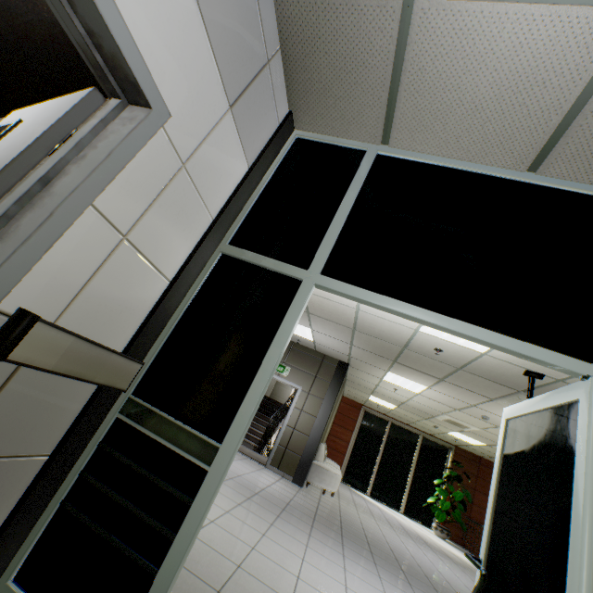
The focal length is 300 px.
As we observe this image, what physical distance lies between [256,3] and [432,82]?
3.65 feet

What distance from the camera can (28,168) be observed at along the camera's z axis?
3.84 ft

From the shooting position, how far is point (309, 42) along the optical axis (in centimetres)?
190

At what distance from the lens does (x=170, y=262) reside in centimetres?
172

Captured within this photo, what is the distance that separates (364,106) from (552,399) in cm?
219

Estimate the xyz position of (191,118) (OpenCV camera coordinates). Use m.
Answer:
(-0.54, -0.91, 1.51)

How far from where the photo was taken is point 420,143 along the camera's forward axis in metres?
2.15

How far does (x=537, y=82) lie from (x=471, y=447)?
43.2 feet

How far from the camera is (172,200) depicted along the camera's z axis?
158cm

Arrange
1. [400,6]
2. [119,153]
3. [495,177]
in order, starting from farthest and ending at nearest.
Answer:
[495,177]
[400,6]
[119,153]

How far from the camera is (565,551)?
1.25 meters

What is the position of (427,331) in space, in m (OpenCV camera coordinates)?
(2.06, 0.54, 4.65)

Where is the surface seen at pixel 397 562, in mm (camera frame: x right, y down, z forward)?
(1683, 4418, 4918)

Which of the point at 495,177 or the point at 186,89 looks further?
the point at 495,177

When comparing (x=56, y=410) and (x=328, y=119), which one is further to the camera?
(x=328, y=119)

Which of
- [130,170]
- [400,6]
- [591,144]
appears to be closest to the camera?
[130,170]

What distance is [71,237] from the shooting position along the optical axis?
1.17 m

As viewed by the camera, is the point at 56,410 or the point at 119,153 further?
the point at 56,410

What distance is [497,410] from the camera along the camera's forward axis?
650 centimetres

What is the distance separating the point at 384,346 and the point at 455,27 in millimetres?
5221

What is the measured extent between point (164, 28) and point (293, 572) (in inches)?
165

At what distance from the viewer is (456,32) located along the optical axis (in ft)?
5.15

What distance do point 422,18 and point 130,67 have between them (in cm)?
150
